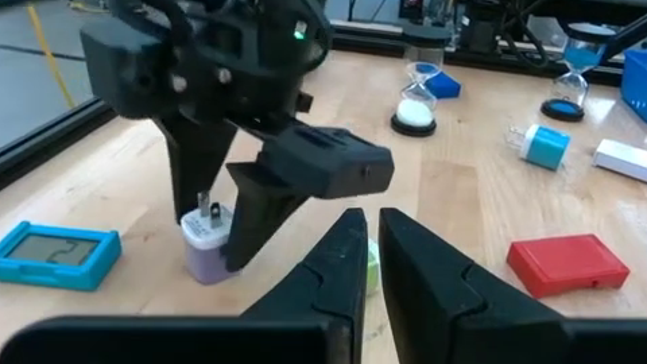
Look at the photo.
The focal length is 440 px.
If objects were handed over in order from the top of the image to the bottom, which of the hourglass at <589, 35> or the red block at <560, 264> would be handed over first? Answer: the hourglass
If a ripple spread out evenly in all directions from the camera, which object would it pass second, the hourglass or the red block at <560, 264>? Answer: the hourglass
